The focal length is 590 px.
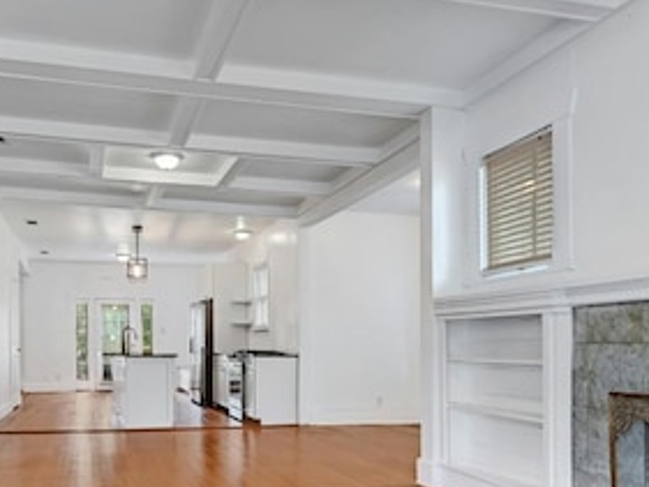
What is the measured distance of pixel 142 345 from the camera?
40.2 feet

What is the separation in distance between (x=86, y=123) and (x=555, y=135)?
10.9ft

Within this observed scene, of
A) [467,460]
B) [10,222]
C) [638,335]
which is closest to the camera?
[638,335]

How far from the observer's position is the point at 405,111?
4599 millimetres

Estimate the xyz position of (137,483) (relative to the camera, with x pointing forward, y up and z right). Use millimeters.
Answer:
(4052, -1812, -1416)

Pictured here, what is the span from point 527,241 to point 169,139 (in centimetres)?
283

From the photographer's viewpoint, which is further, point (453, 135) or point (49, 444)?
point (49, 444)

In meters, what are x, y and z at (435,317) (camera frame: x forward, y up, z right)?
(4.42, -0.56, 0.76)

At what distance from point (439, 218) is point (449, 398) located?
51.1 inches

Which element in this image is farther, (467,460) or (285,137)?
(285,137)

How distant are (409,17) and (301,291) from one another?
4.56 meters

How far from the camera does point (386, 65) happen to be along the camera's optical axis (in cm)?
414

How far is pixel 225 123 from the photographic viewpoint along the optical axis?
4.90 m

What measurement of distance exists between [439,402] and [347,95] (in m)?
2.23

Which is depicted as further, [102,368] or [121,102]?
[102,368]

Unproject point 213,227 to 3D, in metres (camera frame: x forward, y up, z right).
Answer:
(9.32, 0.22, -1.82)

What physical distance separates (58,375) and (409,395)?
7760mm

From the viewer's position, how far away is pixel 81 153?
5.56m

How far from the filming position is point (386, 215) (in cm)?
831

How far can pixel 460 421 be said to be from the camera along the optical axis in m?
4.32

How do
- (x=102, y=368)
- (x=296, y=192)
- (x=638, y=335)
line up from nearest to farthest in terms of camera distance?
(x=638, y=335) → (x=296, y=192) → (x=102, y=368)

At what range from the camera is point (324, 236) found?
25.9 ft

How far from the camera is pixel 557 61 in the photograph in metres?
3.88
